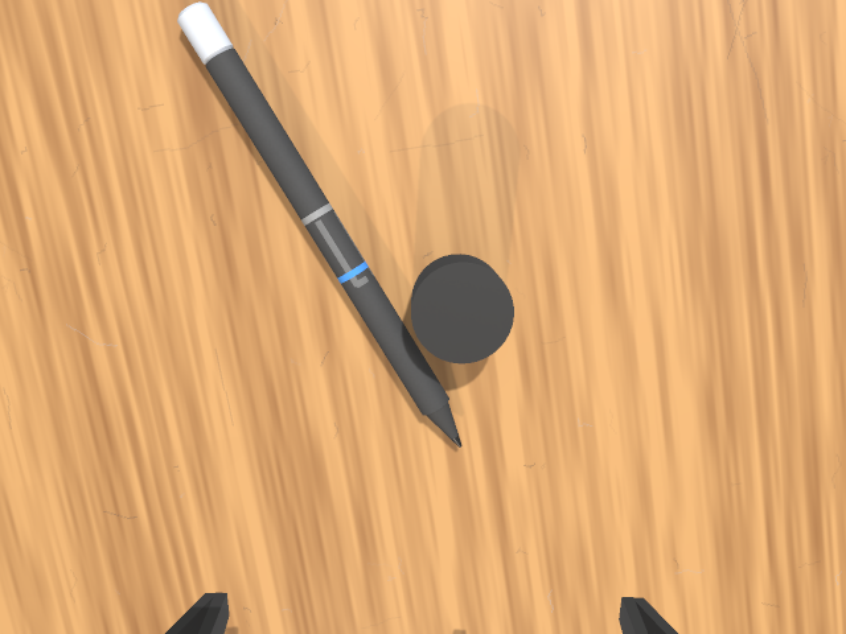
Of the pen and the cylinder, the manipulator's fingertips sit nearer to the cylinder.
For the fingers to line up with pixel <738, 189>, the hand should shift 9.0 centimeters to the right.
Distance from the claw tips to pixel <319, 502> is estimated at 11.9 centimeters.
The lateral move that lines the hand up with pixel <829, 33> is 11.2 centimeters to the right.
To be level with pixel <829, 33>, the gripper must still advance 13.3 centimeters.
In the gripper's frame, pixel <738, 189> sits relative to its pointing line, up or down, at 4.1 centimeters up.
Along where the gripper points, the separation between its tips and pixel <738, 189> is 12.4 centimeters.
